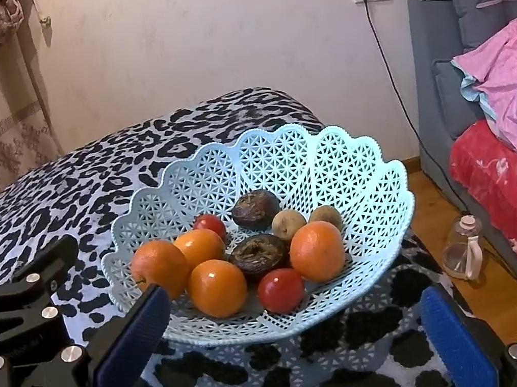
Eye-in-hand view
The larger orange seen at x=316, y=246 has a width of 3.4 centimeters.
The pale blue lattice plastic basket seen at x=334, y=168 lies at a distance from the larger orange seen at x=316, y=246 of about 9.7 centimeters.
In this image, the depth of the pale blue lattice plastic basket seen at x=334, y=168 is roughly 26.5 centimeters.
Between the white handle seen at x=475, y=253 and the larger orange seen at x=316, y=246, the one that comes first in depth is the larger orange.
